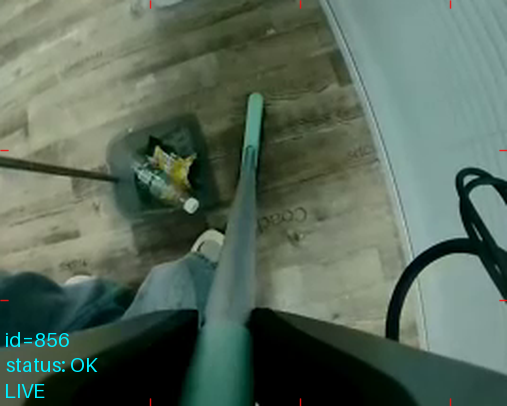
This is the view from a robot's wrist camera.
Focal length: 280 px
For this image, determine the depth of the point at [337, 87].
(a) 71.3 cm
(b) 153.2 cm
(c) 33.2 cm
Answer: a
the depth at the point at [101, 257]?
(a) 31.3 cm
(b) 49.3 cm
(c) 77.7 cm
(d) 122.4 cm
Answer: c
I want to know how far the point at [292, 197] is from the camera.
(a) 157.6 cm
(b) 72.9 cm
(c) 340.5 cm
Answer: b
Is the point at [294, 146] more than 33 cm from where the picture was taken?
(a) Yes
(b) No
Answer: a
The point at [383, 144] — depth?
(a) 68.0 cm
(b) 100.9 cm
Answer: a
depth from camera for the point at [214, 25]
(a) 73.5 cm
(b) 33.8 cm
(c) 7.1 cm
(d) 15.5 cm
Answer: a
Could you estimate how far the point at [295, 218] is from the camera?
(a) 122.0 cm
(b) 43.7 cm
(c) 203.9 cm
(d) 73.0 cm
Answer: d
